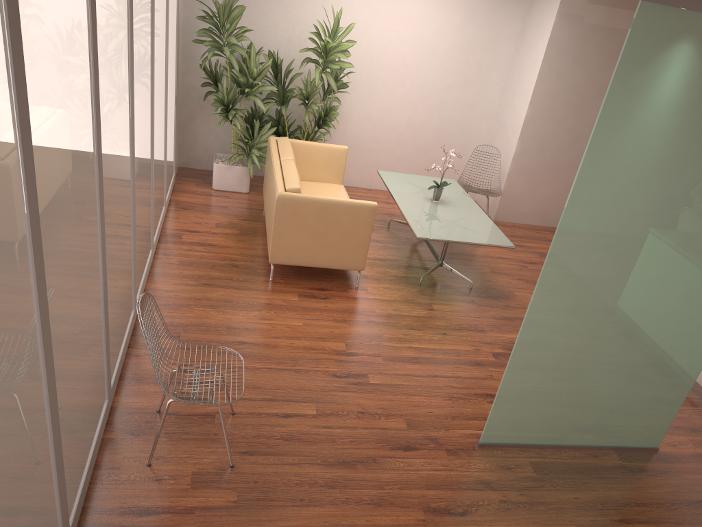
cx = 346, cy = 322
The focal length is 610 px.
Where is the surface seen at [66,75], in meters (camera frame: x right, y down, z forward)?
(-1.02, -0.89, 2.20)

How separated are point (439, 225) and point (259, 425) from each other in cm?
283

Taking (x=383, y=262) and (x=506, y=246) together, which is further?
(x=383, y=262)

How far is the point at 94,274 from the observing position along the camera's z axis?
2902 millimetres

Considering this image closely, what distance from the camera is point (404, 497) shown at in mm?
3386

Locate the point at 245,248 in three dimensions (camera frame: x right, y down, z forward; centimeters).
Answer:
(-97, -71, 582)

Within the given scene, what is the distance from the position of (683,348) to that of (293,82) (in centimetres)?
535

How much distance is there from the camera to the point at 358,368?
4.39 m

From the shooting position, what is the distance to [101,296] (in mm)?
3124

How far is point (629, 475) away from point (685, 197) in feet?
5.86

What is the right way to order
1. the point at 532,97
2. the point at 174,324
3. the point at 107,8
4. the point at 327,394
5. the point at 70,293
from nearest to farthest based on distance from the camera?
the point at 70,293 < the point at 107,8 < the point at 327,394 < the point at 174,324 < the point at 532,97

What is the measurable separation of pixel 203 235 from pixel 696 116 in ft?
14.1

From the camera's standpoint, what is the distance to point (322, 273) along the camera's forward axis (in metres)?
5.63

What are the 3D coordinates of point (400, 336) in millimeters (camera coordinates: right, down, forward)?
(436, 115, 4881)

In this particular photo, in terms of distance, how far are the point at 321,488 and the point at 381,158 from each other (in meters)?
5.46

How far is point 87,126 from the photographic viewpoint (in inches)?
101

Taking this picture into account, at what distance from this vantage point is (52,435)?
2.30 m

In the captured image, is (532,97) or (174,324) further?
(532,97)

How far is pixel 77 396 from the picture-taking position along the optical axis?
8.88 feet

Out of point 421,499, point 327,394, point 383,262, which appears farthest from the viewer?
point 383,262

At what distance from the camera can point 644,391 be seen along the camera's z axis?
12.6 ft

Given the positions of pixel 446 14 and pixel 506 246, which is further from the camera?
pixel 446 14

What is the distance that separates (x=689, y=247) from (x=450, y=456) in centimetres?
180
